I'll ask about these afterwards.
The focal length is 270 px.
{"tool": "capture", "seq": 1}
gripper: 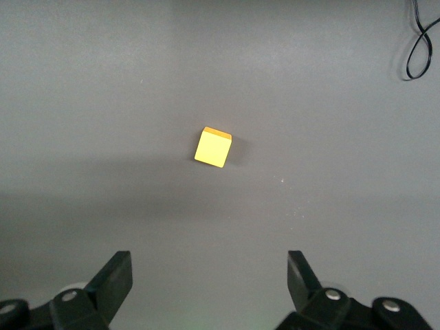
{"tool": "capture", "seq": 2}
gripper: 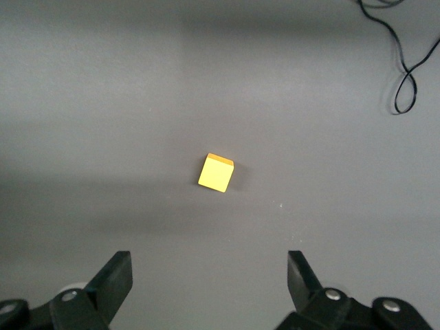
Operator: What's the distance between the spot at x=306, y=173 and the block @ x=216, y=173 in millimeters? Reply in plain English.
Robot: The spot at x=306, y=173 and the block @ x=216, y=173 sit about 181 mm from each other.
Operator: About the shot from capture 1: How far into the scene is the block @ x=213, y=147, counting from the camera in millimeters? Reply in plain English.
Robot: Measured from the camera, the block @ x=213, y=147 is 439 mm away.
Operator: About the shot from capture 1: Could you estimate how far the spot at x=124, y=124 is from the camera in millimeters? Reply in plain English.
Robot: The photo places the spot at x=124, y=124 at a depth of 482 mm.
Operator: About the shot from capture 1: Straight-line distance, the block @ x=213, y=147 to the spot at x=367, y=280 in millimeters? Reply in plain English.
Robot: Measured point to point, the block @ x=213, y=147 and the spot at x=367, y=280 are 450 mm apart.
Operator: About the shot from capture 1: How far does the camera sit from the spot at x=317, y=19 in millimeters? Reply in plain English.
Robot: The scene depth at the spot at x=317, y=19 is 429 mm.
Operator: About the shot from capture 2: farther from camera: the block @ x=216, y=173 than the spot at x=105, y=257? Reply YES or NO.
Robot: NO
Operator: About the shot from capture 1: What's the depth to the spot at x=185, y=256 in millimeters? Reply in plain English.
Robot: The spot at x=185, y=256 sits 558 mm from the camera.
